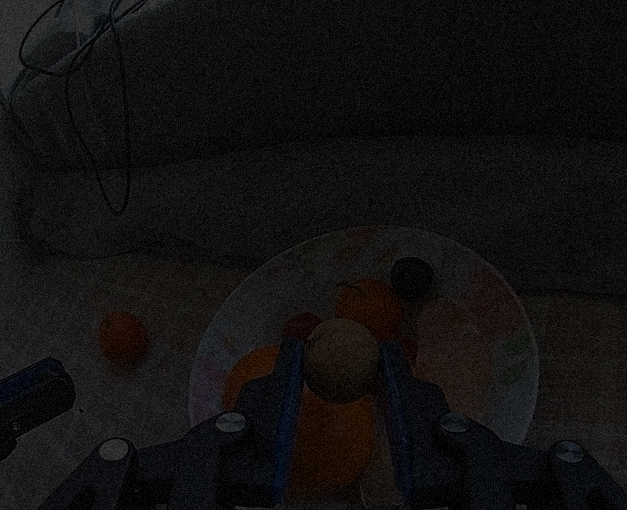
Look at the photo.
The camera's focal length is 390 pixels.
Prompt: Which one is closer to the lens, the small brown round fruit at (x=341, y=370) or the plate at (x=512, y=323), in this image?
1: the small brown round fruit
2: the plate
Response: 1

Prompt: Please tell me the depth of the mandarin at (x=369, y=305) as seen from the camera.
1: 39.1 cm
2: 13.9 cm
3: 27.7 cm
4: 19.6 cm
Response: 4

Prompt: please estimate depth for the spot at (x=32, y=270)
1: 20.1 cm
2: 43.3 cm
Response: 2

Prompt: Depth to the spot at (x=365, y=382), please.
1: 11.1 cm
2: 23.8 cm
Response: 1

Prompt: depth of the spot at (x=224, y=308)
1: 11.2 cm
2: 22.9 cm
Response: 2

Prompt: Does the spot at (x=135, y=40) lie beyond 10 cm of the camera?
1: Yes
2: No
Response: 1

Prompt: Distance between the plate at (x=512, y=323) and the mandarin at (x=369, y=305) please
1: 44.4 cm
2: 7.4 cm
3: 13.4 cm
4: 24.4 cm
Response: 2

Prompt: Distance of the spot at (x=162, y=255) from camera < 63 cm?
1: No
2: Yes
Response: 2

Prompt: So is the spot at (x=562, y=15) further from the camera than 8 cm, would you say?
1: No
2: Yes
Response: 2

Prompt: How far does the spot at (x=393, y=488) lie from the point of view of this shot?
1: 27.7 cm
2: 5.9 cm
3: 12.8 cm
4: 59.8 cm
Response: 3

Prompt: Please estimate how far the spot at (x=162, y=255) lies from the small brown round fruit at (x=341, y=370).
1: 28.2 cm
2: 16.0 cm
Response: 1

